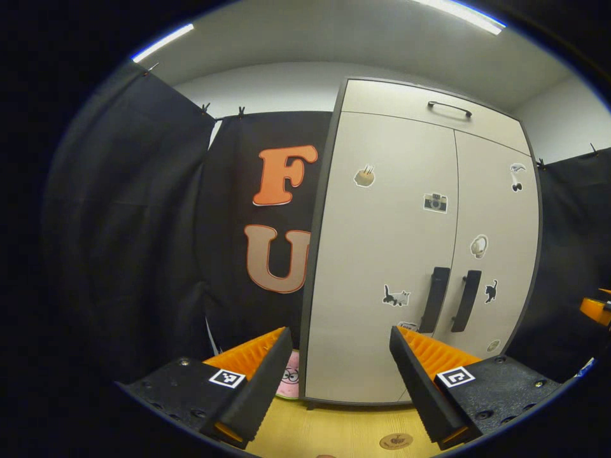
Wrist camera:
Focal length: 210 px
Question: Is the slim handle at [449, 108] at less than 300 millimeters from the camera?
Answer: No.

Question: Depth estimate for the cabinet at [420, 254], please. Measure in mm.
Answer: 363

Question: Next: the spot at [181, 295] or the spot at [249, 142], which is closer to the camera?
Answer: spot at [181, 295]

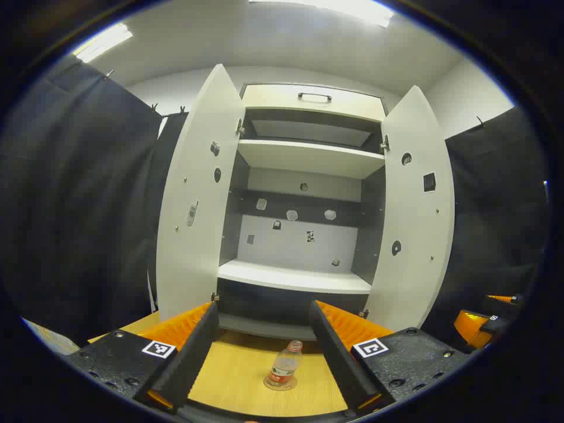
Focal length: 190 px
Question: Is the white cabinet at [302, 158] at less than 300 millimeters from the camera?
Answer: No.

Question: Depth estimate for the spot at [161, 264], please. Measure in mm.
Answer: 253

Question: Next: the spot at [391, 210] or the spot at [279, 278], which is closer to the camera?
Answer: spot at [391, 210]

